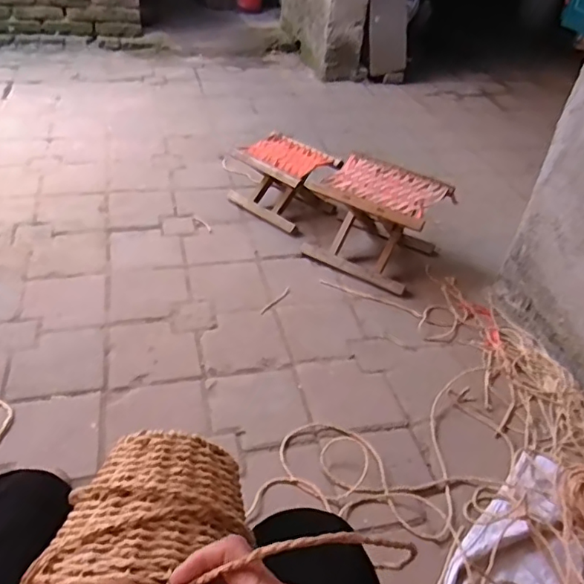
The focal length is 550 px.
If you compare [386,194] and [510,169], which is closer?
[386,194]

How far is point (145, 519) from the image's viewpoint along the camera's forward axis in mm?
401

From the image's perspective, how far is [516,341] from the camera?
1.406m

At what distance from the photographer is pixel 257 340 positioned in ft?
4.304

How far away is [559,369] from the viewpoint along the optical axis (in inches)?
52.34

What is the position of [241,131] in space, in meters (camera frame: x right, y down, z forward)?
(-0.212, -0.666, 2.271)

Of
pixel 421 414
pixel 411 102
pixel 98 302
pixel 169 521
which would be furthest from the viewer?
pixel 411 102

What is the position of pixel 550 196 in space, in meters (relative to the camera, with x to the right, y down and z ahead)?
(0.624, -0.230, 1.315)

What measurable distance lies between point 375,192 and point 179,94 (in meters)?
1.457

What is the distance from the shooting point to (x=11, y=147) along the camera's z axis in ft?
6.473

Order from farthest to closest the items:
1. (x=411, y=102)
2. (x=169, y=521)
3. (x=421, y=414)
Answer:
(x=411, y=102), (x=421, y=414), (x=169, y=521)

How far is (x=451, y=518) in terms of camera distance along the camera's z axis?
3.339 ft

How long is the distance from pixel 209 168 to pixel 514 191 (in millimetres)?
1166

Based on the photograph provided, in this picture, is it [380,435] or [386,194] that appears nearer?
[380,435]

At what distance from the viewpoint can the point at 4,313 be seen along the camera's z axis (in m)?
1.299

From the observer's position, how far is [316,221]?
1763 millimetres

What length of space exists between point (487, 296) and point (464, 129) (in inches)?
47.38

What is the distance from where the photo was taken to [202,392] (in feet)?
3.835

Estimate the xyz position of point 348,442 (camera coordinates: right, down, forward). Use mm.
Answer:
(111, 295, 1069)

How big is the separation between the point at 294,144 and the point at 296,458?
1064 millimetres

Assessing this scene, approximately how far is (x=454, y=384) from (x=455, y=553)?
16.16 inches

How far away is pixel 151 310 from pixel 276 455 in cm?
50.9

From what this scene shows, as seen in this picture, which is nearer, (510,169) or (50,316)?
(50,316)
